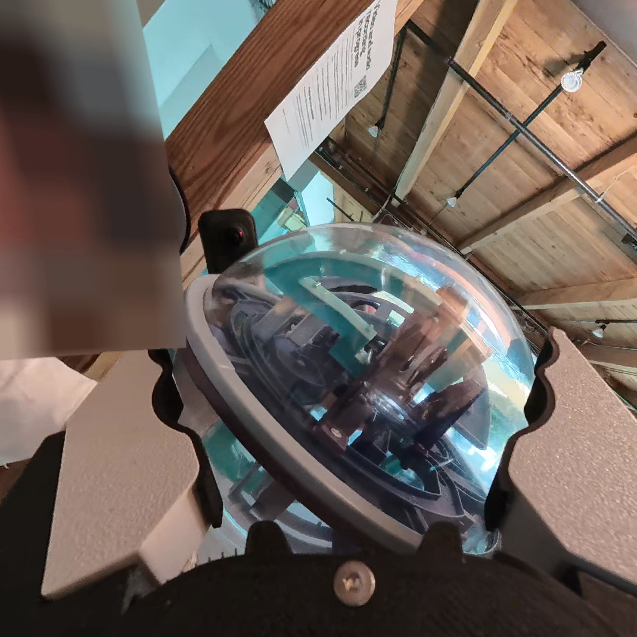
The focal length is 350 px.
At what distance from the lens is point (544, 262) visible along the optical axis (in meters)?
4.12

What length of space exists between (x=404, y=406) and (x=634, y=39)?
144.6cm

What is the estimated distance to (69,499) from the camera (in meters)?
0.07

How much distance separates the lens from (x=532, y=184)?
10.686 feet

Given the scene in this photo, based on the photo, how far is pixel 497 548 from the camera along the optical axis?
3.55 inches

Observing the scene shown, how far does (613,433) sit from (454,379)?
0.05 metres

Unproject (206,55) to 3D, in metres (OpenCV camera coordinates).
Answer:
(-0.917, -2.262, 3.328)

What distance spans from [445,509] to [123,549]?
82 mm

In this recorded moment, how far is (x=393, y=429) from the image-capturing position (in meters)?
0.10

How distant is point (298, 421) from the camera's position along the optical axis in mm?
99

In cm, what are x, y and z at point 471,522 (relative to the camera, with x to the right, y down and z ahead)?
(4.8, 6.3, 9.7)

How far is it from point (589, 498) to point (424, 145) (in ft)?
13.35

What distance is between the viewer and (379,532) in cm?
8.2

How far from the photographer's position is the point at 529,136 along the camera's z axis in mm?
2257

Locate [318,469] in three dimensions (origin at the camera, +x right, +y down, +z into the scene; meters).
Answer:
(0.001, 0.040, 0.087)

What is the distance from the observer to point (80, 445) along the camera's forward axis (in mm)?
79
